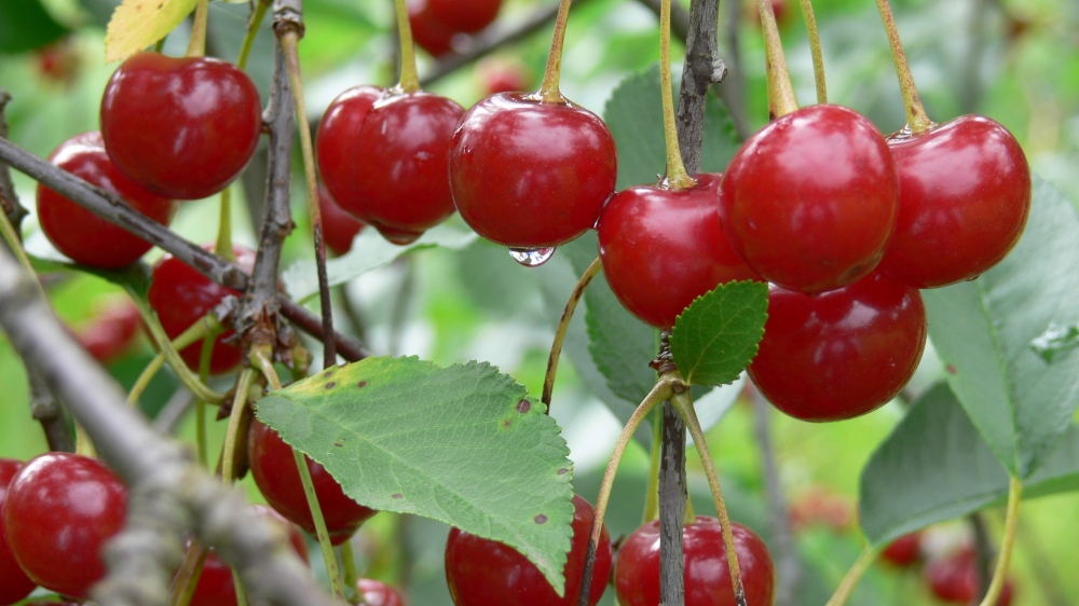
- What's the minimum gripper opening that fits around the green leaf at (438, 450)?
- 20 millimeters
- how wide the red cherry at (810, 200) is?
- That'd be about 21 millimeters.
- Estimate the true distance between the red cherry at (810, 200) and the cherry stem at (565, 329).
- About 42 millimeters, straight-line.
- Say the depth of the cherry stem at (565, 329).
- About 206 millimeters.
